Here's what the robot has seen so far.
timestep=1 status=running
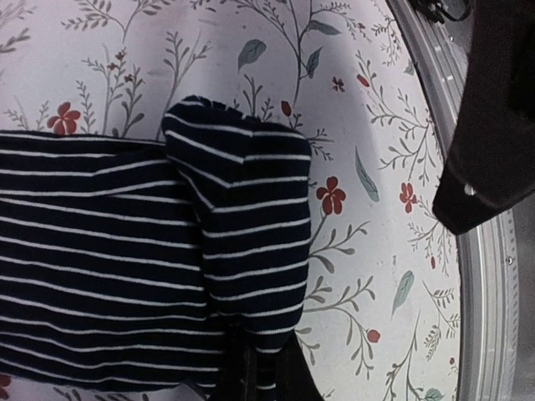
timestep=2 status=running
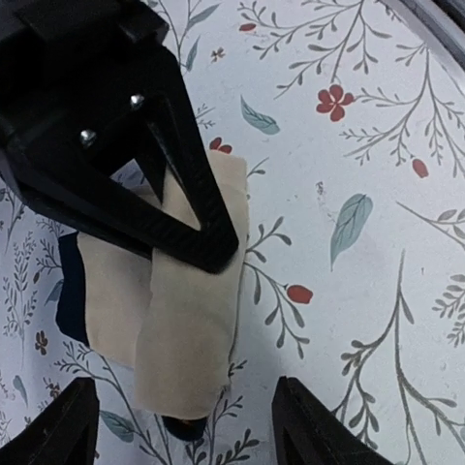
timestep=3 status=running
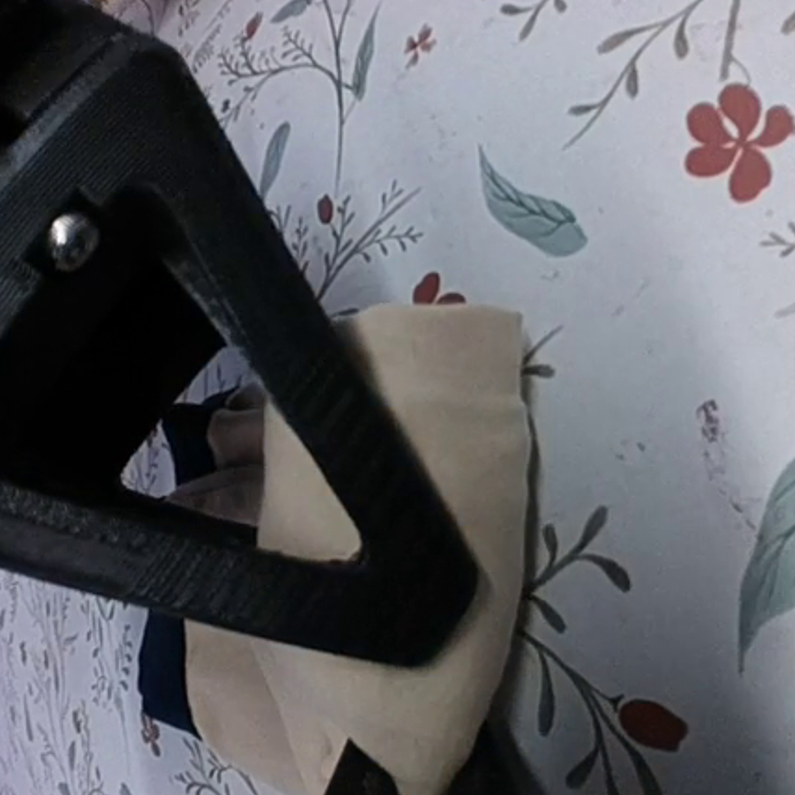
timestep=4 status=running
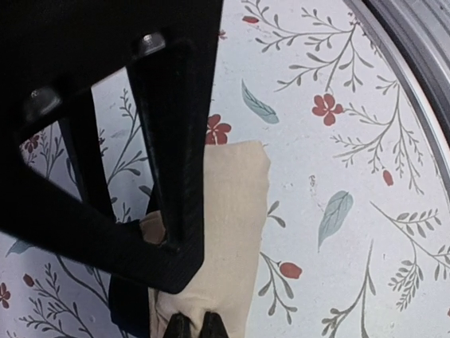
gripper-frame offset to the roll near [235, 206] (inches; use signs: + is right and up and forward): (0.5, 1.6, 0.8)
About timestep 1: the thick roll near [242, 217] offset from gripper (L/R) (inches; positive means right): -0.3
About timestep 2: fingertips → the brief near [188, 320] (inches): 1.0
